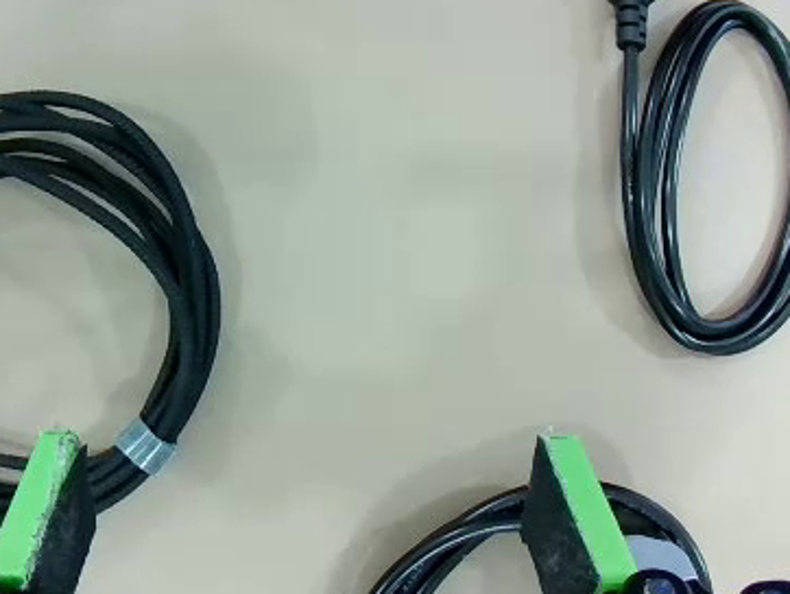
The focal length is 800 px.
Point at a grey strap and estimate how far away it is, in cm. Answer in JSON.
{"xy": [145, 450], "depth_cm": 22.7}
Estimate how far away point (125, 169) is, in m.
0.243
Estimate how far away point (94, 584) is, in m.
0.234
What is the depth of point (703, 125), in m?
0.287
